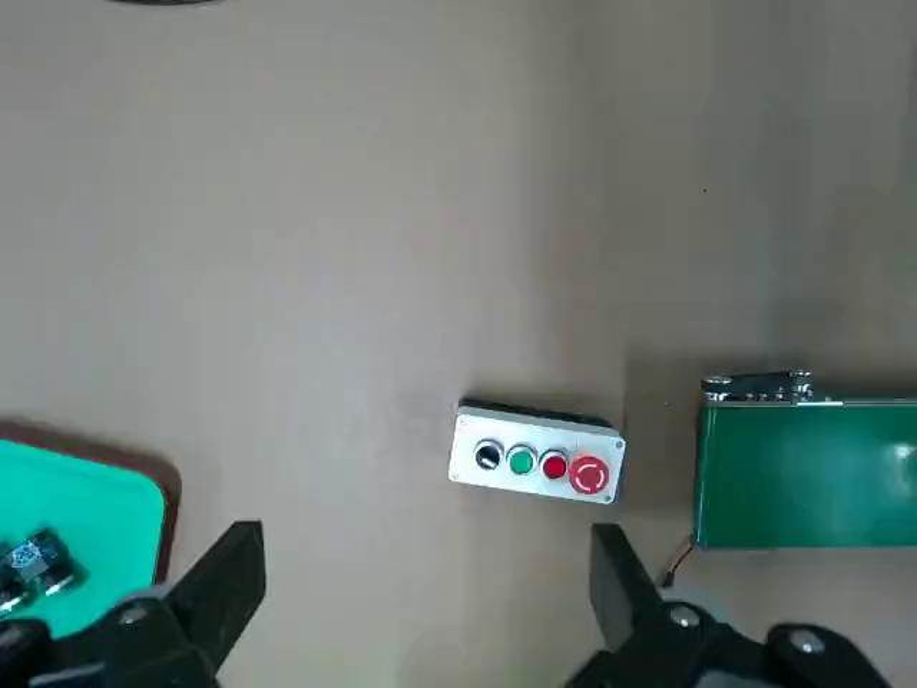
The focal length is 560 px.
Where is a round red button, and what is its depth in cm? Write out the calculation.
Pixel: (588, 472)
Endpoints: (570, 475), (608, 475)
Size in the image = 608 - 570 = 38 px
Actual size ≈ 3.6 cm
Distance from the camera = focal length · actual size / size in the image = 560 · 3.6 / 38 = 53.1 cm
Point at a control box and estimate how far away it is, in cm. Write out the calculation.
Pixel: (507, 447)
Endpoints: (452, 440), (621, 463)
Size in the image = √((621 - 452)² + (463 - 440)²) = 171 px
Actual size ≈ 17.1 cm
Distance from the camera = focal length · actual size / size in the image = 560 · 17.1 / 171 = 56.0 cm
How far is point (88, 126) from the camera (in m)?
0.57
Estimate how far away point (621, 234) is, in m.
0.58
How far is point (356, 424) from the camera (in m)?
0.62
